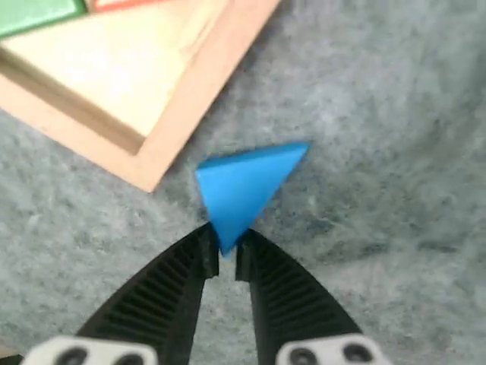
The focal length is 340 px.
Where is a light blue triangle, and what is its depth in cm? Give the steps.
Position in the image: (247, 183)
Opposite edges: (210, 156), (267, 200)
Apparent size = √((267 - 210)² + (200 - 156)²) = 72 px
Physical size ≈ 2.3 cm
Distance = focal length · physical size / apparent size = 340 · 2.3 / 72 = 10.9 cm
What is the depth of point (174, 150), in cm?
10.0
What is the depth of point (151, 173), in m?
0.104
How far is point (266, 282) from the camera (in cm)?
9.7
